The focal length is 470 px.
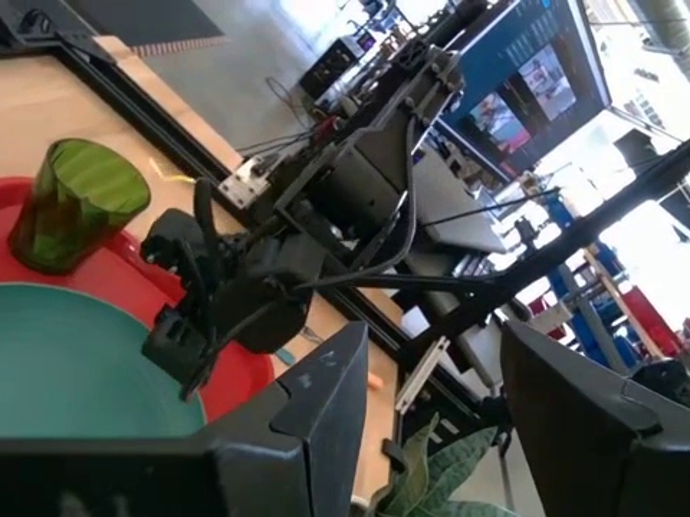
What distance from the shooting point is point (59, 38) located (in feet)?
2.21

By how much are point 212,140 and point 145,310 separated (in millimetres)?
409

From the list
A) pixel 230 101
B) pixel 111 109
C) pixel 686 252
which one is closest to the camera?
pixel 111 109

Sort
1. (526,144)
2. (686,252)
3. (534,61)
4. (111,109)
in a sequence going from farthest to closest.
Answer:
1. (686,252)
2. (526,144)
3. (534,61)
4. (111,109)

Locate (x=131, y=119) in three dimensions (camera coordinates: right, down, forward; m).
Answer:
(-0.307, -0.201, 0.707)

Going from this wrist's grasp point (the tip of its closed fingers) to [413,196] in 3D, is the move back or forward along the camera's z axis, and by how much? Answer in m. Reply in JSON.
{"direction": "forward", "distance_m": 0.254}

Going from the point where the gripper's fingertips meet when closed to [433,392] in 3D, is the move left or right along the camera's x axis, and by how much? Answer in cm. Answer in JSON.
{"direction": "right", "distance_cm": 14.8}

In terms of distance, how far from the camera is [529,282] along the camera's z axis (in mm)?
716

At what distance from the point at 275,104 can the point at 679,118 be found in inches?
138.23

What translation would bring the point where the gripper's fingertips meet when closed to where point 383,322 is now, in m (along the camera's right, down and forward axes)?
(0.051, 0.098, 0.745)

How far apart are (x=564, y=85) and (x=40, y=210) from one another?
1.22 m

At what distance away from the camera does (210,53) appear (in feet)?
10.01

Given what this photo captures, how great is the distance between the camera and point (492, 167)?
1.41 m

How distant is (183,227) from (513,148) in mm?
1208

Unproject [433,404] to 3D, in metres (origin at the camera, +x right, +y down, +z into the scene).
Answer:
(0.169, 0.278, 0.869)

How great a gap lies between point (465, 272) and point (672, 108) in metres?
3.98

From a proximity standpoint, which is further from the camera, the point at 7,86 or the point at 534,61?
the point at 534,61

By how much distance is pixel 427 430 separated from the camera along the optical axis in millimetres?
374

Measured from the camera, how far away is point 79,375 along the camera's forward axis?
1.373 feet

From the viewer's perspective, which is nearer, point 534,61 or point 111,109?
point 111,109

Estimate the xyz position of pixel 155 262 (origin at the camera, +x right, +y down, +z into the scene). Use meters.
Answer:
(-0.150, 0.003, 0.387)

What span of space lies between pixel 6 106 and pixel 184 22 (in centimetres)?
286.1

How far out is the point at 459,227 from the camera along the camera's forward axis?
1.18m

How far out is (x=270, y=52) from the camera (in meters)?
3.89

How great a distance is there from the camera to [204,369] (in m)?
0.37

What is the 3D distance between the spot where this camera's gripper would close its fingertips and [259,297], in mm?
232

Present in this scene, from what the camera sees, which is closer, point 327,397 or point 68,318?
point 327,397
